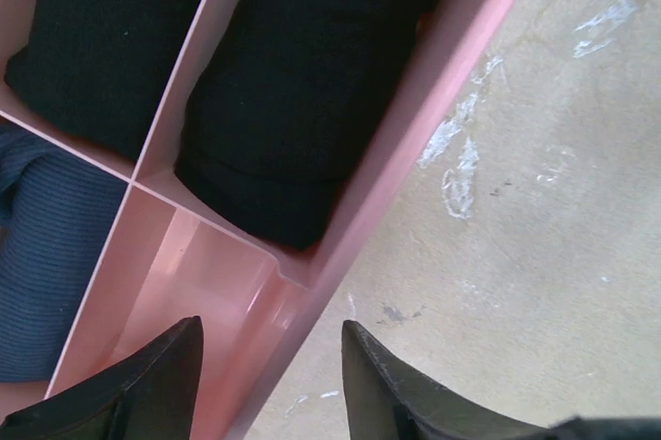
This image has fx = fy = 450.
> Does the blue-grey ribbed roll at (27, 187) come before or after the image centre in a right-to-left scan?
after
> From which side should air be blown at the blue-grey ribbed roll to move it toward the photo's middle, left or right?
left
> Does the part of the pink divided tray at (184, 267) fall inside the right half of the frame?
no
